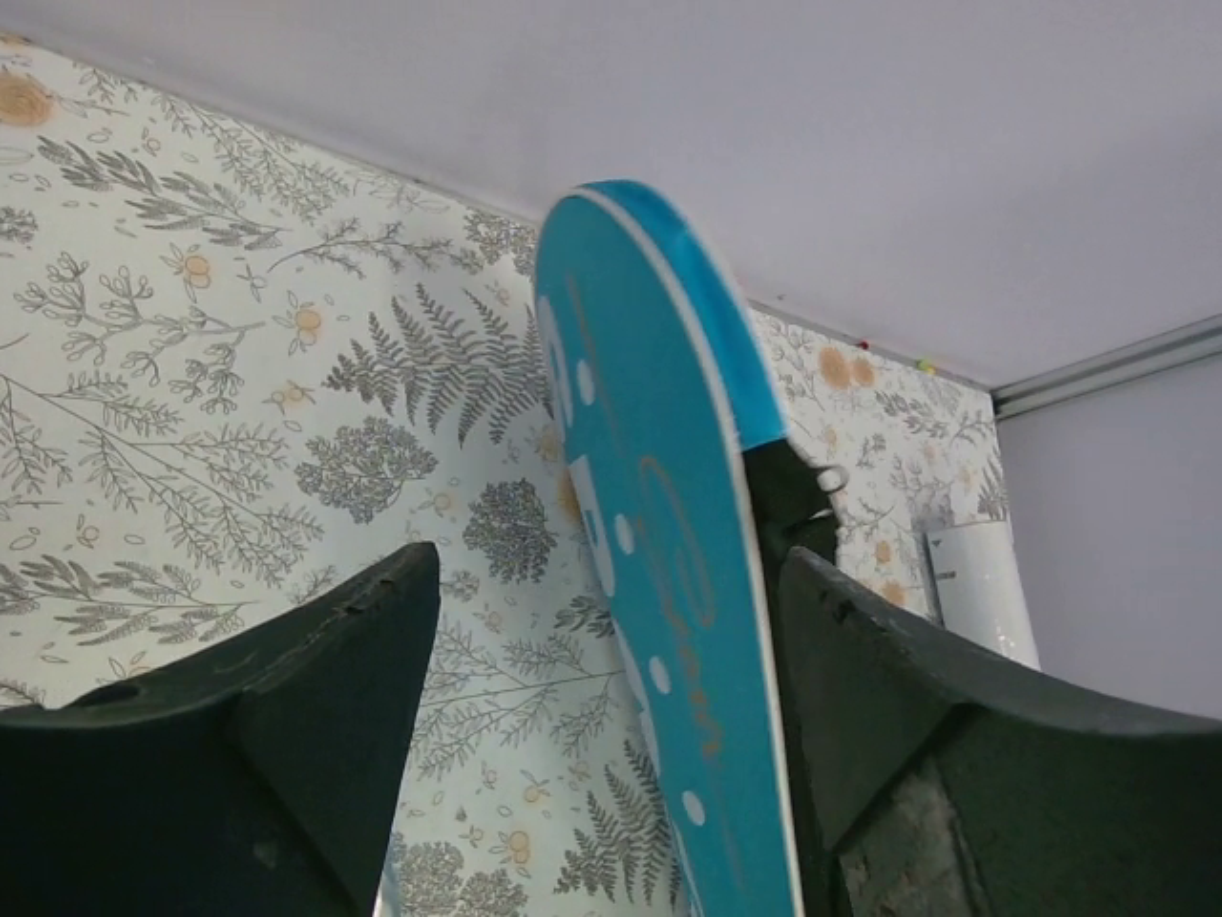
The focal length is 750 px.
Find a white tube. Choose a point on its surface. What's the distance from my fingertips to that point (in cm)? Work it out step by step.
Where the fingertips would meet: pixel (604, 562), depth ≈ 14.9 cm
White tube: pixel (974, 558), depth ≈ 61.1 cm
Ahead = object depth - fingertip depth = 61.1 - 14.9 = 46.2 cm
Right of the fingertips ≈ 30.0 cm
Down from the fingertips ≈ 5.8 cm
Total distance = √(ahead² + right² + down²) = √(46.2² + 30.0² + 5.8²) = 55.4 cm
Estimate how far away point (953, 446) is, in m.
0.727
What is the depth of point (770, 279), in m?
0.598
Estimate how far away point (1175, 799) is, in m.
0.048
